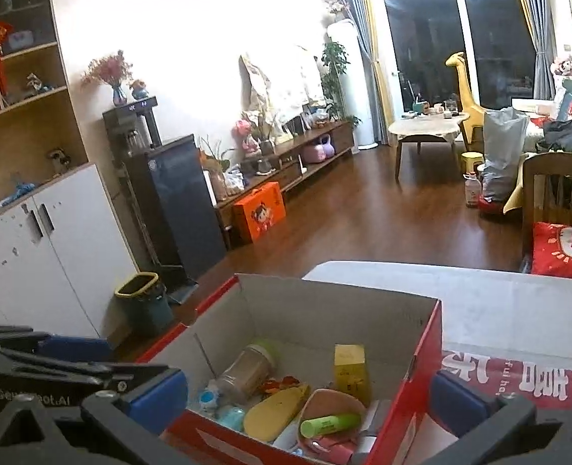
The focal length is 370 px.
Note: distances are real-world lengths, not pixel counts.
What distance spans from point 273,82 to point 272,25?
2.276ft

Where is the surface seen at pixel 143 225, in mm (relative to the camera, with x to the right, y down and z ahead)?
(-879, -62, 2210)

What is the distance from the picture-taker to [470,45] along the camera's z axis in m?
3.795

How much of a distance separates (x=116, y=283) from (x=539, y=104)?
4337 millimetres

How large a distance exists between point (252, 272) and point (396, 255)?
884mm

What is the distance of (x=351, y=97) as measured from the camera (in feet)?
14.729

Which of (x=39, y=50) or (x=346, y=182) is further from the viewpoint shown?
(x=346, y=182)

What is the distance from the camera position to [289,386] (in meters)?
0.411

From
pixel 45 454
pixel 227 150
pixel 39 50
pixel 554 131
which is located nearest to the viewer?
pixel 45 454

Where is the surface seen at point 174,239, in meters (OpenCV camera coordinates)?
(-0.676, 0.031, 2.230)

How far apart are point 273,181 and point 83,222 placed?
1696 mm

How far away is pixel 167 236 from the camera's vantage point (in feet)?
7.326

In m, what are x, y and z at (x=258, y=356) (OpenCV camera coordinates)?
(-0.035, 0.150, 0.440)

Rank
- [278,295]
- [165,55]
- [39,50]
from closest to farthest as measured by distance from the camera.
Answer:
1. [278,295]
2. [39,50]
3. [165,55]

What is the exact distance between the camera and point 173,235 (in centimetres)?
222.1

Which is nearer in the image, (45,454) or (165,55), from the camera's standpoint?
(45,454)

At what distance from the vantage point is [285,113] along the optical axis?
11.830 feet

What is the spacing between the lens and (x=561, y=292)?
45.1cm

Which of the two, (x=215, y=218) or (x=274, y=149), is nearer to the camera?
(x=215, y=218)

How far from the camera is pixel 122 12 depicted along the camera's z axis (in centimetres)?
211.1

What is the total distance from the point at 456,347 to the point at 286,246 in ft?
7.081

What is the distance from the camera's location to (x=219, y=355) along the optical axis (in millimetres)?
478

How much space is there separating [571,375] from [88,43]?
8.767 feet
